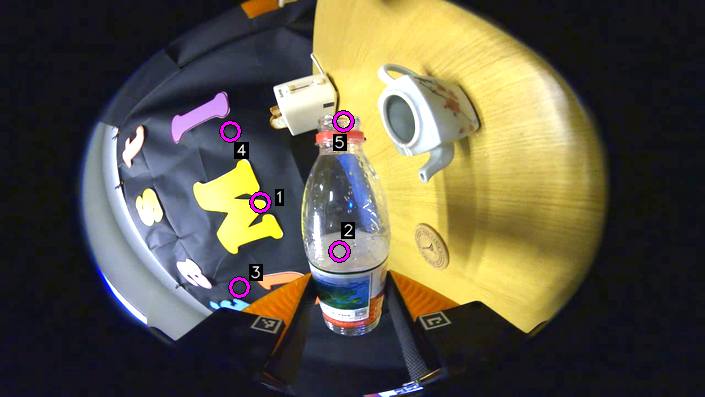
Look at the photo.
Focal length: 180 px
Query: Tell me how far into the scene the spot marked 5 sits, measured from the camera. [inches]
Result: Depth: 3.7in.
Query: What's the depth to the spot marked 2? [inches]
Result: It's about 3.9in away.
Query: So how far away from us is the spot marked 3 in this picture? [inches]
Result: It's roughly 25.4in from the lens.
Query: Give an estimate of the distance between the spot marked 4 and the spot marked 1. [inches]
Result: They're about 14.6in apart.
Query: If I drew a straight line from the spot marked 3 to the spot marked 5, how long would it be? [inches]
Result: 37.1in
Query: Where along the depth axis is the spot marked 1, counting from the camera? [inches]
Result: The depth is 23.3in.
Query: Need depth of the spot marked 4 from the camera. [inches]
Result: Estimated at 21.4in.
